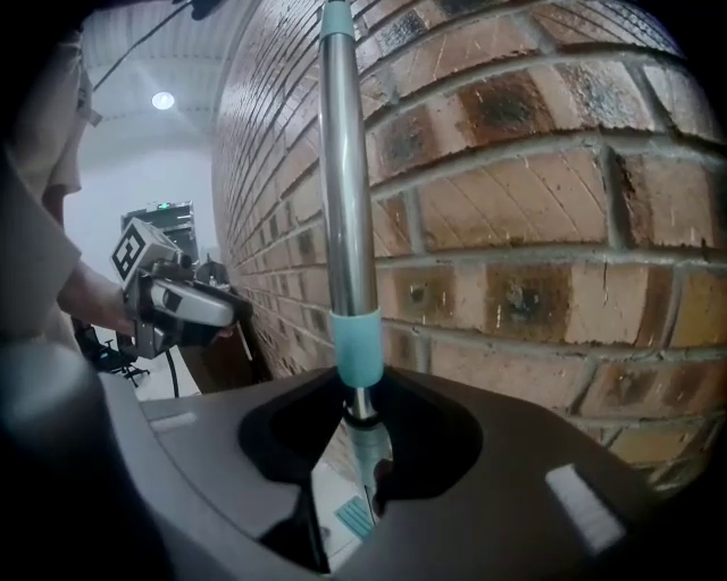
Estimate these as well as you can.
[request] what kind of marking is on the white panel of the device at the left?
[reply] a black-and-white square marker
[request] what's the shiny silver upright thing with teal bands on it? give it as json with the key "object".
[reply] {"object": "metal pole"}
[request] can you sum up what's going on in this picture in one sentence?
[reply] a gripper is around a shiny metal pole with teal bands next to a brick wall, while a person on the left holds another device.
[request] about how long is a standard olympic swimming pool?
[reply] an olympic swimming pool is 50 metres long.
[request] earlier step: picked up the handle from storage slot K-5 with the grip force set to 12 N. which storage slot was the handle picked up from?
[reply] it was picked up from storage slot K-5.
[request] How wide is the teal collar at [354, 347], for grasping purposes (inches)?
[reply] 1in
